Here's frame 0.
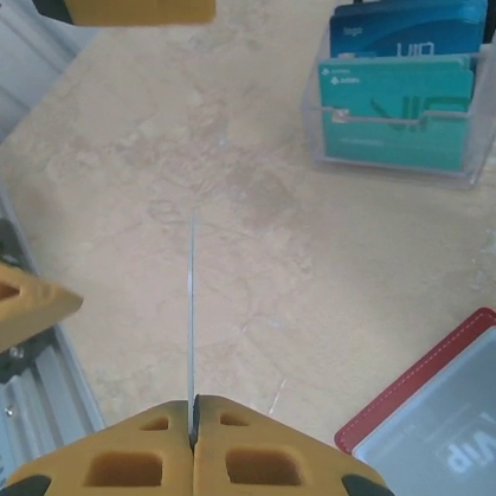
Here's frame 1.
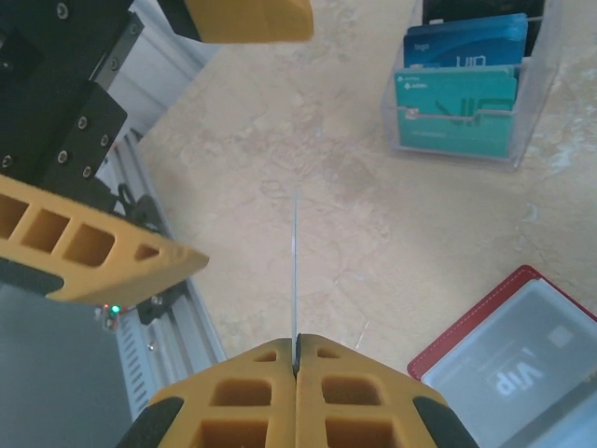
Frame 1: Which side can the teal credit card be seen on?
Right.
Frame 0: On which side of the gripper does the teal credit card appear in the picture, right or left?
Right.
